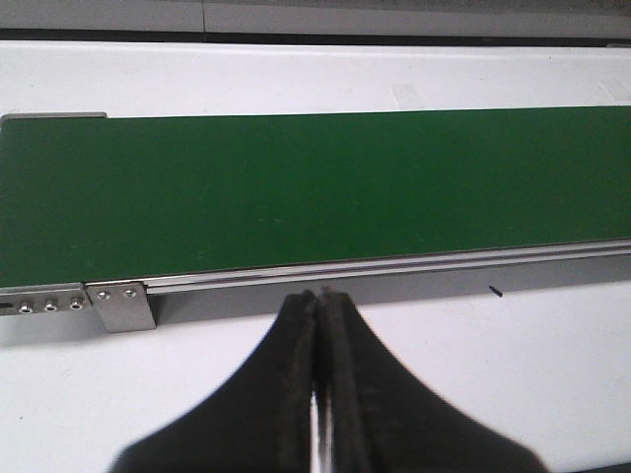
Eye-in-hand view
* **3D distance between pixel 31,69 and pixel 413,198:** 42.5 centimetres
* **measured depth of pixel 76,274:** 30.4 centimetres
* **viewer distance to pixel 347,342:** 9.1 centimetres
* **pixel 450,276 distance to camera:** 41.9 centimetres
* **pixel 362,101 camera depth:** 54.7 centimetres
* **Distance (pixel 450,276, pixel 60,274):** 29.9 centimetres
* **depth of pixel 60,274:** 30.3 centimetres
